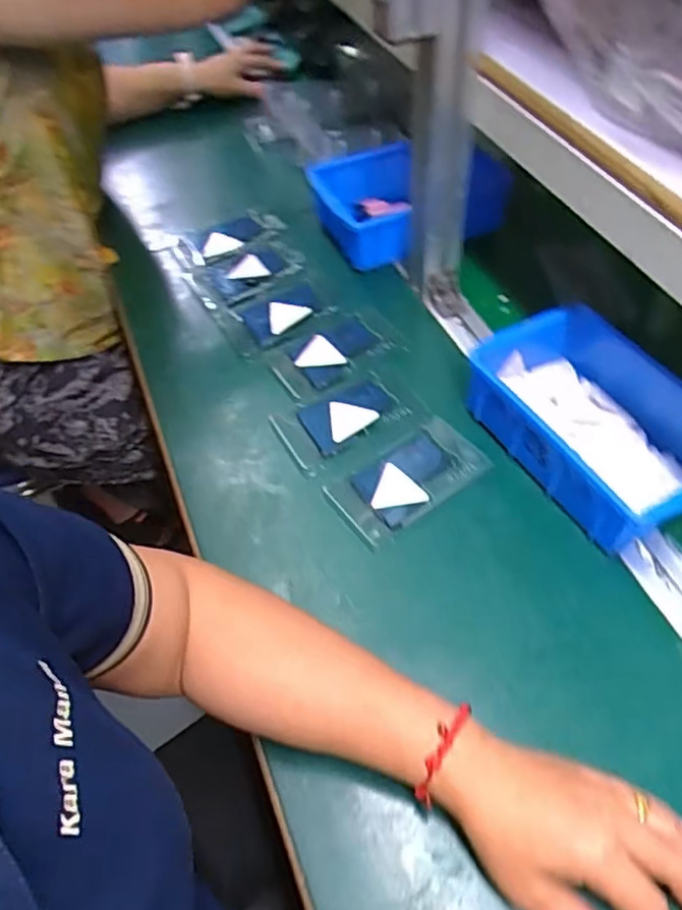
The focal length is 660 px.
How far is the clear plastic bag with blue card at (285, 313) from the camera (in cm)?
69.1
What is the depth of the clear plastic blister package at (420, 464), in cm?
54.6
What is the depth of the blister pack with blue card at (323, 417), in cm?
60.0
